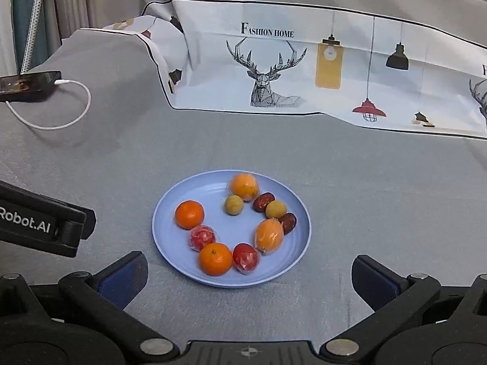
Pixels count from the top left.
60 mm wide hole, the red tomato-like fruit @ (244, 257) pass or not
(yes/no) Yes.
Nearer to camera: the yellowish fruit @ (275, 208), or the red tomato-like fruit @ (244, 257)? The red tomato-like fruit.
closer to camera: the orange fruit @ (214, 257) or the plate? The orange fruit.
